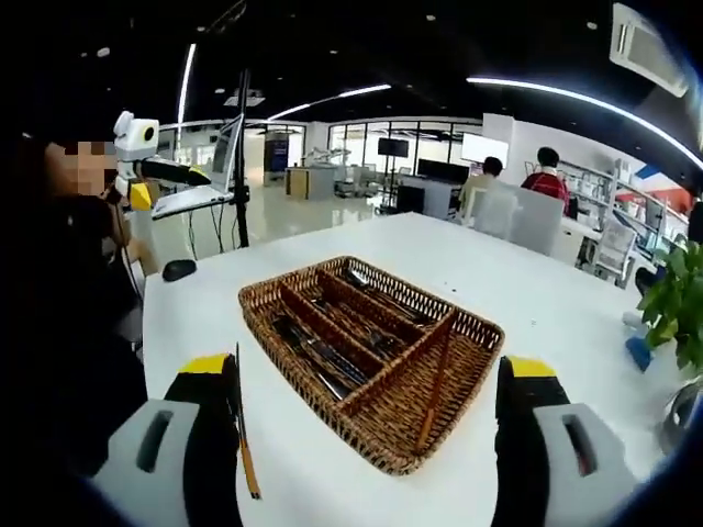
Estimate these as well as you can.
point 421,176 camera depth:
4480 mm.
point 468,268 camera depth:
594 mm.
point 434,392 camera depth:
245 mm.
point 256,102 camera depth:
4237 mm.
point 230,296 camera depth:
401 mm.
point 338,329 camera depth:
291 mm.
